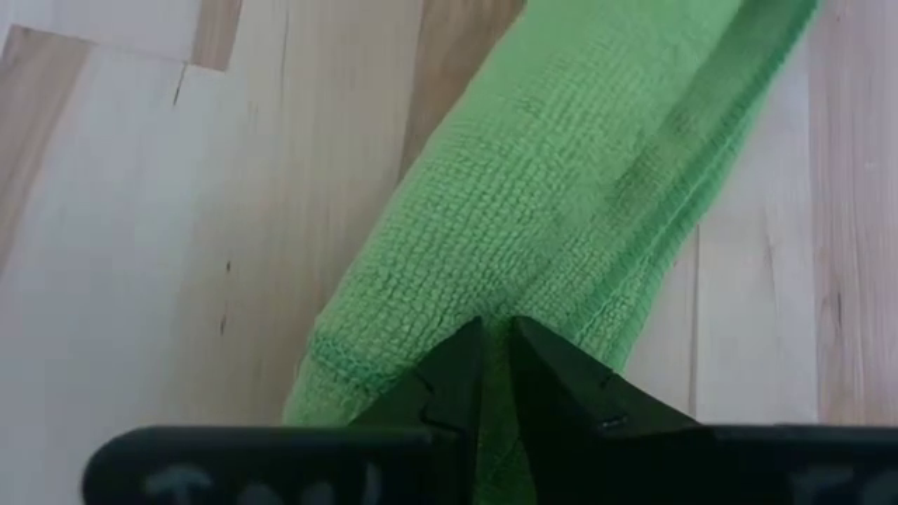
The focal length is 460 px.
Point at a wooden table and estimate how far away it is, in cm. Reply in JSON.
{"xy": [169, 211], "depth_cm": 9.2}
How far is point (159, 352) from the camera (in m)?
0.088
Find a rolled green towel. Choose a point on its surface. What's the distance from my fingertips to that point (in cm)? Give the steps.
Where the fingertips would meet: at (491, 332), depth ≈ 10.9 cm
Rolled green towel: at (560, 223), depth ≈ 10.1 cm
Ahead = object depth − fingertip depth = 10.1 − 10.9 = -0.8 cm
Right of the fingertips ≈ 1.5 cm
Down from the fingertips ≈ -2.5 cm
Straight-line distance = √(ahead² + right² + down²) = √((-0.8)² + 1.5² + (-2.5)²) = 3.0 cm
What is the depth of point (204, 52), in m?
0.097
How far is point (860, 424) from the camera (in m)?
0.124
